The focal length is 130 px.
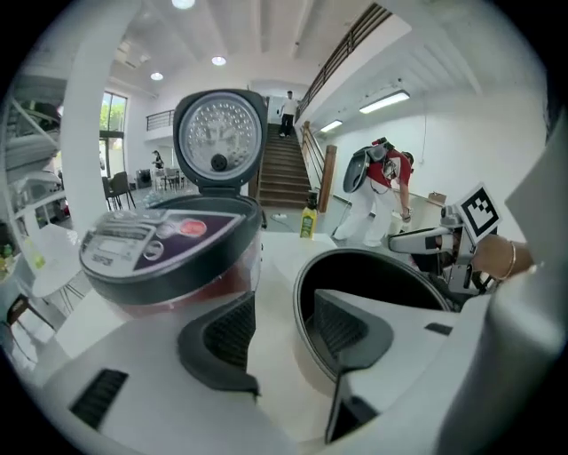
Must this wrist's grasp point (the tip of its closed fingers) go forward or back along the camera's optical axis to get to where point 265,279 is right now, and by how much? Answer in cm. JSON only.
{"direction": "forward", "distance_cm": 22.2}

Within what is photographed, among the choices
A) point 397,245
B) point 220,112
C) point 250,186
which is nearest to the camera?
point 397,245

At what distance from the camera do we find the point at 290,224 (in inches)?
75.92

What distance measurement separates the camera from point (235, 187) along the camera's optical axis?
14.25 inches

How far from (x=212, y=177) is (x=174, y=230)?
308mm

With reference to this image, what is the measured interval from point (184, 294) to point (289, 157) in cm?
395.0

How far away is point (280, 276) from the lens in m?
0.347

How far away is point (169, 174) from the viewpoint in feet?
11.173

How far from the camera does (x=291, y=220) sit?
206.2 cm

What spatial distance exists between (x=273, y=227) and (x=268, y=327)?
1.585 meters

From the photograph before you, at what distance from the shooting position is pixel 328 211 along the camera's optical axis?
2766 millimetres

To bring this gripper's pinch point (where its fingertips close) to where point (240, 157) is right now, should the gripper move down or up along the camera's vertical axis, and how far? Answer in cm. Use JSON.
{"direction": "up", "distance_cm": 24.4}

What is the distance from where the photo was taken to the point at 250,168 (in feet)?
1.132

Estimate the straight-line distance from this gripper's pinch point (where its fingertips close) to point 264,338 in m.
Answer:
0.174

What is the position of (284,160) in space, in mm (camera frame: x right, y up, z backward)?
(14, 1780, -3380)

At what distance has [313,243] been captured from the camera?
1.736ft

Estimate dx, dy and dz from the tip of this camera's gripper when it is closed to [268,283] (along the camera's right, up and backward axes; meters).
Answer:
(-0.047, -0.090, -0.213)

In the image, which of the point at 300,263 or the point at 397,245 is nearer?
the point at 397,245

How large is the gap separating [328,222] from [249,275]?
2.198 m

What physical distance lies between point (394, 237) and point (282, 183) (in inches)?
112.73

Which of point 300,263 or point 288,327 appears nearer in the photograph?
point 288,327

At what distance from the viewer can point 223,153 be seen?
0.325m

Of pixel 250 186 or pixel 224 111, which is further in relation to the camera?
pixel 250 186

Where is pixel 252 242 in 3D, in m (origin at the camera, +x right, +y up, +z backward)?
(-0.040, -0.020, -0.166)

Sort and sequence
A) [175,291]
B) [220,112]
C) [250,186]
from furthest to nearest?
1. [250,186]
2. [220,112]
3. [175,291]

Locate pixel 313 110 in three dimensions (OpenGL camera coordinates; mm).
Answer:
(758, 2953, -2737)

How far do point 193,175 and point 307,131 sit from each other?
416.9 cm
